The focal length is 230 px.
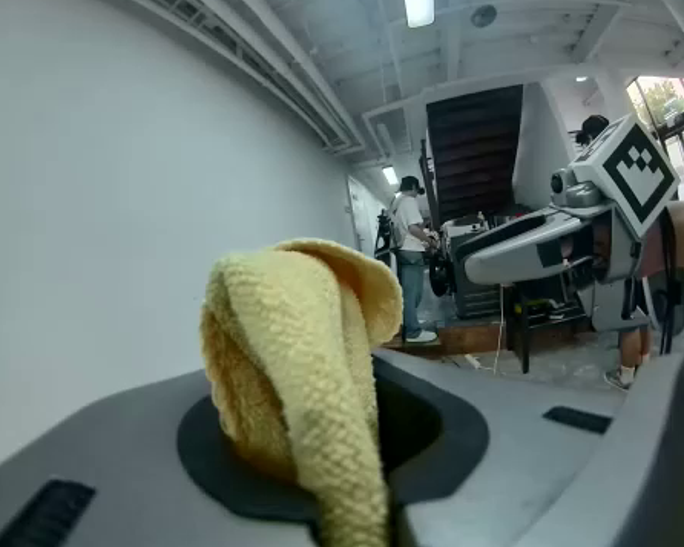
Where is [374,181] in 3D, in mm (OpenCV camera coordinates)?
(687, -1849, 4422)

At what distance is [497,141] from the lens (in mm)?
2520

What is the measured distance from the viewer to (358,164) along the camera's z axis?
368.2 centimetres

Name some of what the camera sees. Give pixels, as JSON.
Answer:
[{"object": "yellow cloth", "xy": [298, 371]}]

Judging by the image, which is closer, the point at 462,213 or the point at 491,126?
the point at 491,126

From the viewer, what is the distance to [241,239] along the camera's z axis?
4.339ft

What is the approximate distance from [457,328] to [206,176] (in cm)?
237.7

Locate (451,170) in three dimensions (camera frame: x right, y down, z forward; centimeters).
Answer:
(163.6, -146.0, 302.1)

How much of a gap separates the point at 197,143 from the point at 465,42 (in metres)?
2.587

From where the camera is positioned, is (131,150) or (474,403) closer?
(474,403)

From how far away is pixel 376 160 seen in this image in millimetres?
3600

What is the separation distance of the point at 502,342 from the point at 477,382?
2510 mm

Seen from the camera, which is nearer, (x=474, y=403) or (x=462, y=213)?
(x=474, y=403)

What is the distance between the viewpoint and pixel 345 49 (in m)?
1.493

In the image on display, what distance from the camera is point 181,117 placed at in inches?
35.12

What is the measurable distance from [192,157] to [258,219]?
59.3cm

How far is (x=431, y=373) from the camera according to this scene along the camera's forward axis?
78 millimetres

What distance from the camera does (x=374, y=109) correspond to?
2112mm
